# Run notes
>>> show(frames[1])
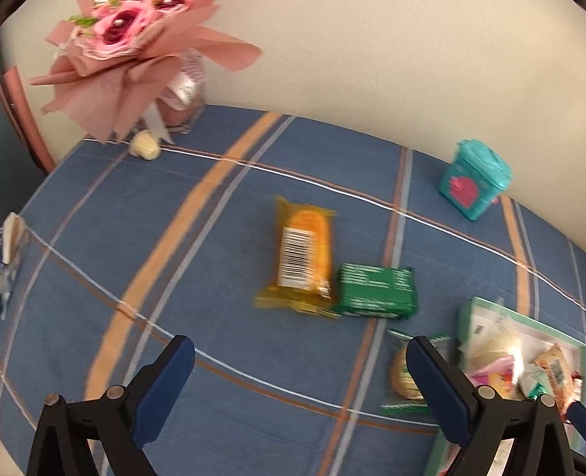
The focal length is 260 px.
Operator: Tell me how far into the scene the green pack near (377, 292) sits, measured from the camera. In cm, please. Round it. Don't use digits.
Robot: Twenty-one centimetres.
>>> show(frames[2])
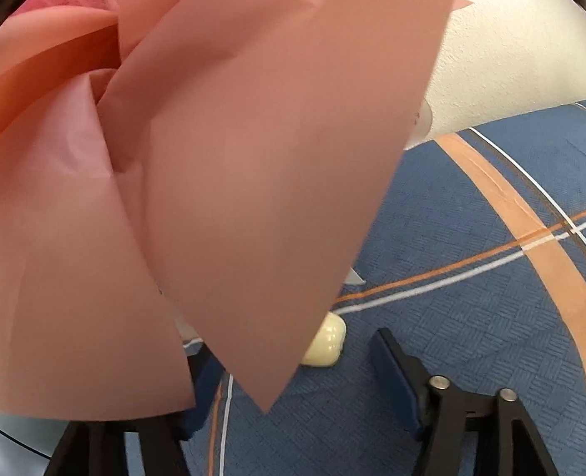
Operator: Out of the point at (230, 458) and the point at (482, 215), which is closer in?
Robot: The point at (230, 458).
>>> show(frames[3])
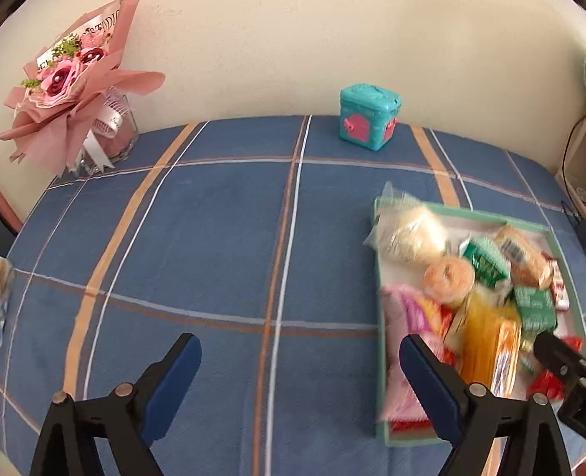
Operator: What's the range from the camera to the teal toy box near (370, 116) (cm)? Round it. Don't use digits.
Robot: Thirty-two centimetres.
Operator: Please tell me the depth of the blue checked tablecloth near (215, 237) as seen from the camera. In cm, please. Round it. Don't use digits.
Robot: Twenty-seven centimetres.
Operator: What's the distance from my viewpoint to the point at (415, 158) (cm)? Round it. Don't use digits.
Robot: Thirty-five centimetres.
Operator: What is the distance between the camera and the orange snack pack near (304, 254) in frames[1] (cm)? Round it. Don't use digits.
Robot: Twenty-one centimetres.
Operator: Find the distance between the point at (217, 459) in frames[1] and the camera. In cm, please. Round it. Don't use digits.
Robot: Fourteen centimetres.
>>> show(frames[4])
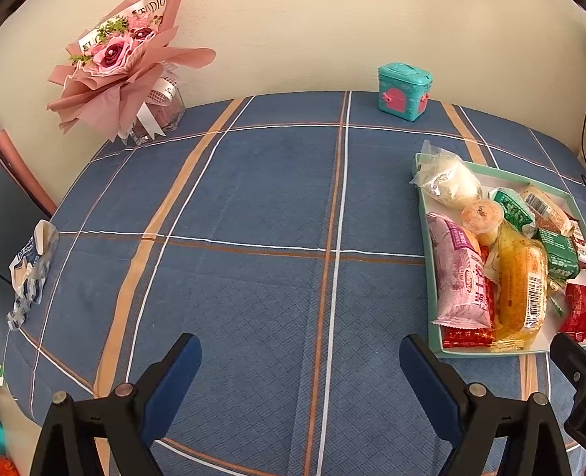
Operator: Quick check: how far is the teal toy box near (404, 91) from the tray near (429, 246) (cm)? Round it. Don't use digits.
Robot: Twenty-eight centimetres.
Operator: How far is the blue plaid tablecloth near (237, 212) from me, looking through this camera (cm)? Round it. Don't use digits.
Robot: Twenty-nine centimetres.
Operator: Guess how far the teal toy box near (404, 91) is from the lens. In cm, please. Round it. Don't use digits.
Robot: Thirty-three centimetres.
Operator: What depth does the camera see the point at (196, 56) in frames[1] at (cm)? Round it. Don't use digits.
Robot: Twenty-seven centimetres.
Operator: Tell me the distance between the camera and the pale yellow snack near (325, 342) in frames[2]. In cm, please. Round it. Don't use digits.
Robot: Twelve centimetres.
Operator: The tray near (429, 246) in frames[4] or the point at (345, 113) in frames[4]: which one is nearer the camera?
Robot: The tray near (429, 246) in frames[4].
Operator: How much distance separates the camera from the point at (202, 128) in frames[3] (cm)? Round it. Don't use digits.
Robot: Forty-four centimetres.
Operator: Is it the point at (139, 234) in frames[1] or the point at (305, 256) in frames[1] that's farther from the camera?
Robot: The point at (139, 234) in frames[1].
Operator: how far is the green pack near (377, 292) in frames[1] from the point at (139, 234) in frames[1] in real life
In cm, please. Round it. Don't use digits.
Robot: Twenty-six centimetres.
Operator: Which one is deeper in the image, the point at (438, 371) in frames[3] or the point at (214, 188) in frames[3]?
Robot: The point at (214, 188) in frames[3].
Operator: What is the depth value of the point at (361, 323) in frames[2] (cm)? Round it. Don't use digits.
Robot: Fourteen centimetres.
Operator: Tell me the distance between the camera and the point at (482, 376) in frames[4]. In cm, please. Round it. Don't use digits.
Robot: Fifteen centimetres.
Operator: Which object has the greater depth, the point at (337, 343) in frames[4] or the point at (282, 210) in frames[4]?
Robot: The point at (282, 210) in frames[4].
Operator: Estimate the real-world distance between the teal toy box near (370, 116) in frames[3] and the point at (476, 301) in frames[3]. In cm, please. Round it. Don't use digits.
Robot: Twenty-eight centimetres.
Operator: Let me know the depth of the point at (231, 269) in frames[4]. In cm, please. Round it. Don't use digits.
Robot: Twenty-five centimetres.
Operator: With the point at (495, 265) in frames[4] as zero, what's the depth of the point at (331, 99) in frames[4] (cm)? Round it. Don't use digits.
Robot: Twenty-four centimetres.
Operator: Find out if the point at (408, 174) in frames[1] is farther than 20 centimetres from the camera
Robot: Yes.
